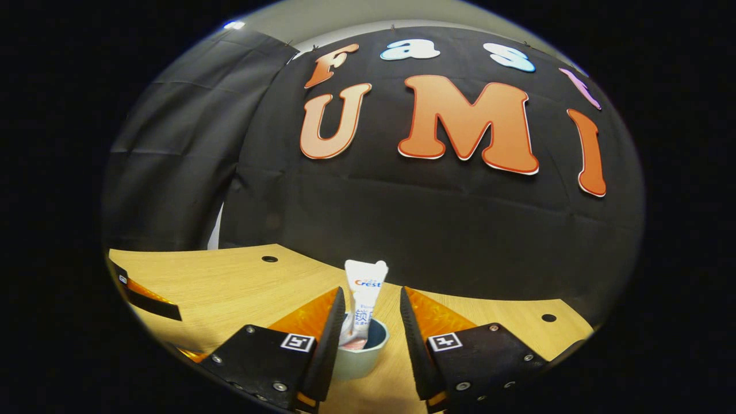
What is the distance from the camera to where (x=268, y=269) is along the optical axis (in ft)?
1.288

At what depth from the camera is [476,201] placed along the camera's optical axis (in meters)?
0.344

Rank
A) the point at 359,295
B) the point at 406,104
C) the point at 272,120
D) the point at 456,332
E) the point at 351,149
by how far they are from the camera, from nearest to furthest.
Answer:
the point at 456,332 < the point at 359,295 < the point at 406,104 < the point at 351,149 < the point at 272,120

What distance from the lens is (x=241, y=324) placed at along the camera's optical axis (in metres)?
0.167

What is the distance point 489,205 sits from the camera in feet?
1.085

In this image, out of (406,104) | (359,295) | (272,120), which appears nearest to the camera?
(359,295)

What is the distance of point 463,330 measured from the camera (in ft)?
0.220

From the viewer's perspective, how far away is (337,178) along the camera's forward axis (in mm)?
498

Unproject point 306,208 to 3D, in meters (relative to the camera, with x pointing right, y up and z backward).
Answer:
(-0.202, 0.013, -0.559)

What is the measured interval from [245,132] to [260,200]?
34.7cm

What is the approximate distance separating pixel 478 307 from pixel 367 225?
0.357m

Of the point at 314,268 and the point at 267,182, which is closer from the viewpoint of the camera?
the point at 314,268

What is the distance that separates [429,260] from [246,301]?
39.6 cm

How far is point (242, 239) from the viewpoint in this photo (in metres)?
0.632

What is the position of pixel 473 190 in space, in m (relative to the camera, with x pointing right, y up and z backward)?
(0.219, 0.053, -0.344)

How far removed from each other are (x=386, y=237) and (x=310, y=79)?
2.579 feet

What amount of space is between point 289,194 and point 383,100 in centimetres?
45.7

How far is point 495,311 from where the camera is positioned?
10.93 inches

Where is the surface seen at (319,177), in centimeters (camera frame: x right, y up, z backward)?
(-15.3, 11.6, -52.9)

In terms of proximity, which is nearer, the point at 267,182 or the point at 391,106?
the point at 391,106

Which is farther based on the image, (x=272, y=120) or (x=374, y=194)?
(x=272, y=120)

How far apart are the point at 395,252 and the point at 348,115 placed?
1.477ft

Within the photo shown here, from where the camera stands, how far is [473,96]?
1.002 feet
